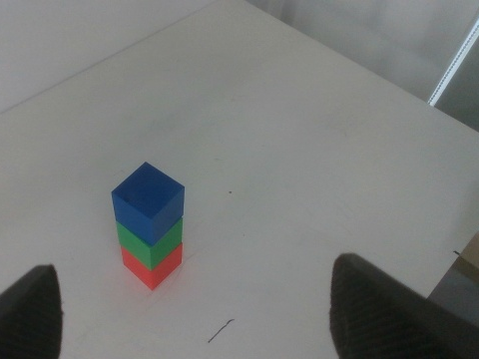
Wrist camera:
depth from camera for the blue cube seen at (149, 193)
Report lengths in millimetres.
I'd estimate 419 mm.
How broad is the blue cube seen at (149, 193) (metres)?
Roughly 0.069 m.
